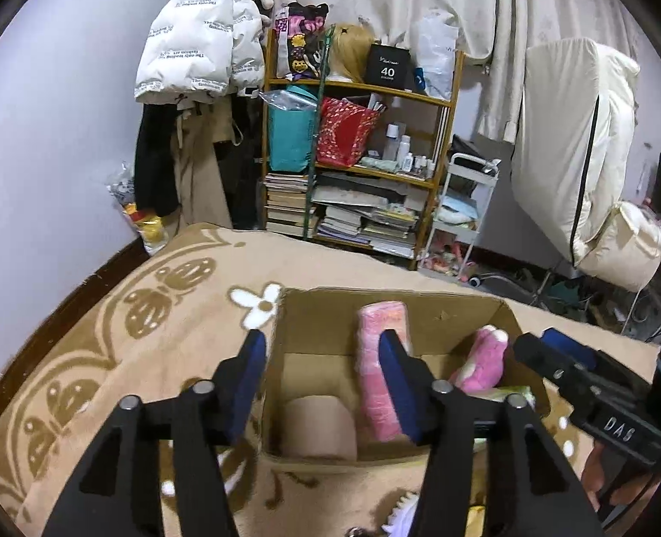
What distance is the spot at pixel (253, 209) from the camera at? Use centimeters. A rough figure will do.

~112 cm

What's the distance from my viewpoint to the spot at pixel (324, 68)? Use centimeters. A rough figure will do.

~74 cm

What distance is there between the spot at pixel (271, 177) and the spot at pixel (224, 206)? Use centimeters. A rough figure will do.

~23 cm

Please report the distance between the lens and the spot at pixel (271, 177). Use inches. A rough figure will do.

~38 in

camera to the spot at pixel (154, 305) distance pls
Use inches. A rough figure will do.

~13 in

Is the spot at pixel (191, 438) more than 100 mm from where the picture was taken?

no

